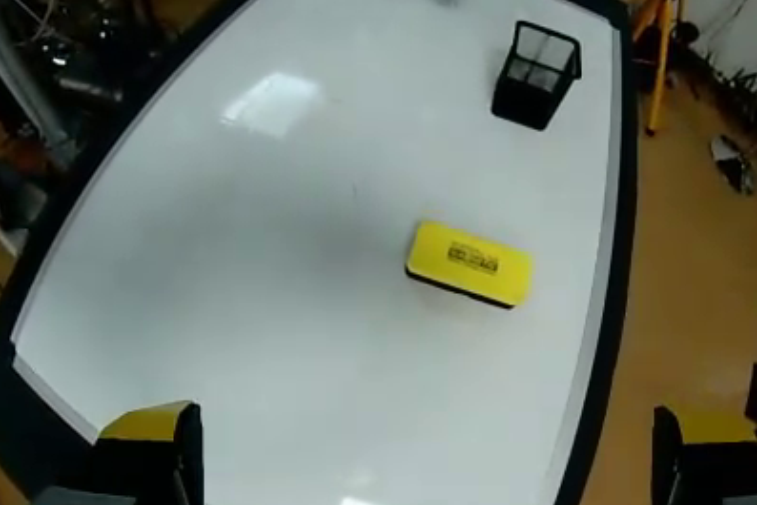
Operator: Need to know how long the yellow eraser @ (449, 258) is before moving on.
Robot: ~108 mm
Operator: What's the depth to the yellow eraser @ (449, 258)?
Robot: ~351 mm
